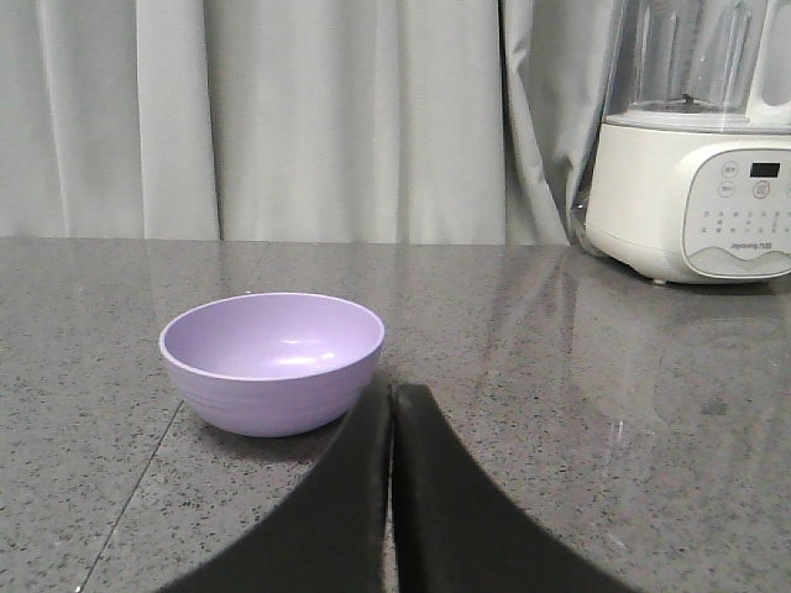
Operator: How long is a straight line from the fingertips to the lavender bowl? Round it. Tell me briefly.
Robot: 13 inches from the fingertips.
